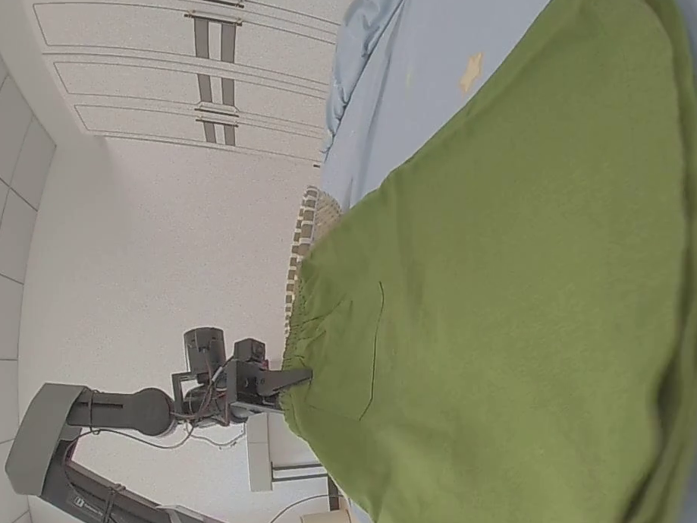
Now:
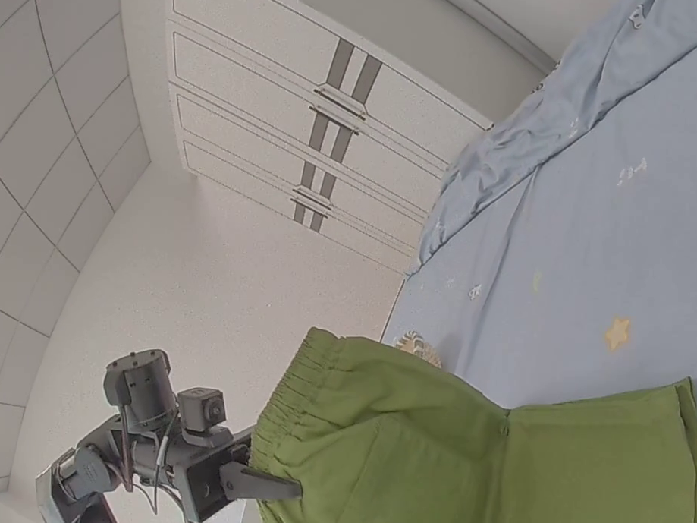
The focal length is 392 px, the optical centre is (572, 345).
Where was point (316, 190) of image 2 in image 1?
[218, 101]
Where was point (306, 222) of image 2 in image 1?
[219, 139]
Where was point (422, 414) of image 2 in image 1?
moved
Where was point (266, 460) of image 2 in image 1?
moved
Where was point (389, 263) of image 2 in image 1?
[316, 155]
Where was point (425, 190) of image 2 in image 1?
[328, 64]
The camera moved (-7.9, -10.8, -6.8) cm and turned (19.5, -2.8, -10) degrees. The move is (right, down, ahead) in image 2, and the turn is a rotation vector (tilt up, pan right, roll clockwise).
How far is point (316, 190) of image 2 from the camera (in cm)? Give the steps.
Same point in image 1: (218, 101)
Lens distortion: too large to triangulate
Estimated depth ≈ 183.0 cm
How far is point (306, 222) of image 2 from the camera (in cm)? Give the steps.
Same point in image 1: (219, 139)
Lens distortion: too large to triangulate
Estimated depth ≈ 213.4 cm
